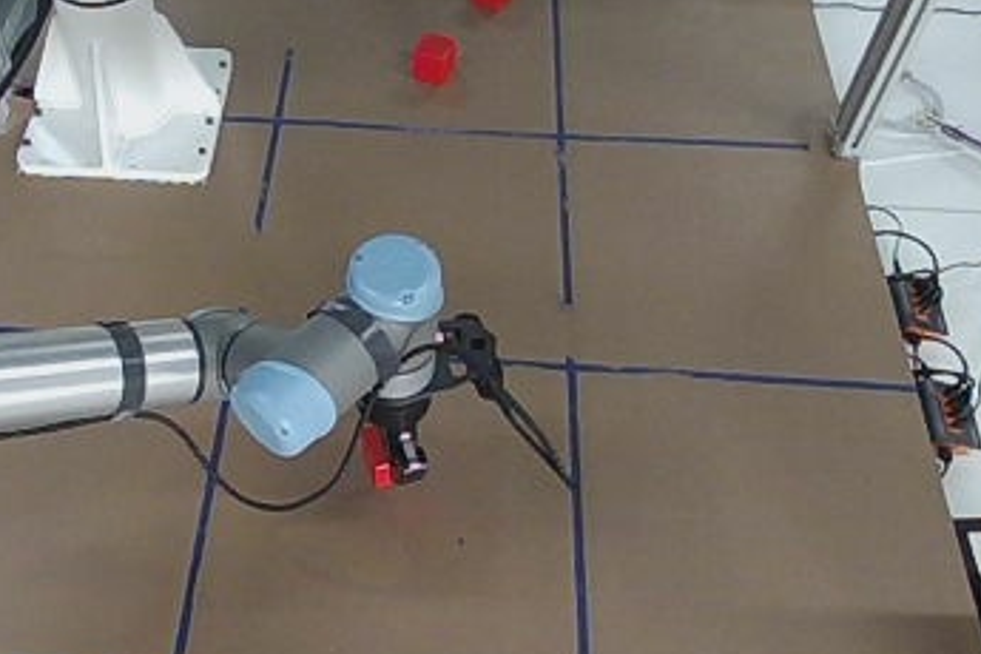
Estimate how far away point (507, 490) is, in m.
1.15
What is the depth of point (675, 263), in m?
1.33
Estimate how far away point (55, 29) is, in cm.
137.0
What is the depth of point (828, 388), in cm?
122.0
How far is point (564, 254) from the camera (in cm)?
134.4
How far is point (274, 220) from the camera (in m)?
1.38
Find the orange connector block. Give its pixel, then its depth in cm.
(917, 291), 138.7 cm
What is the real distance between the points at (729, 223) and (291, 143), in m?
0.60
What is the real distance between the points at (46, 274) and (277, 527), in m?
0.47
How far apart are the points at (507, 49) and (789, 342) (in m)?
0.62
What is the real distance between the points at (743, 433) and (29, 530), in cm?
79.3
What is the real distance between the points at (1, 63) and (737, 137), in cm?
101.5
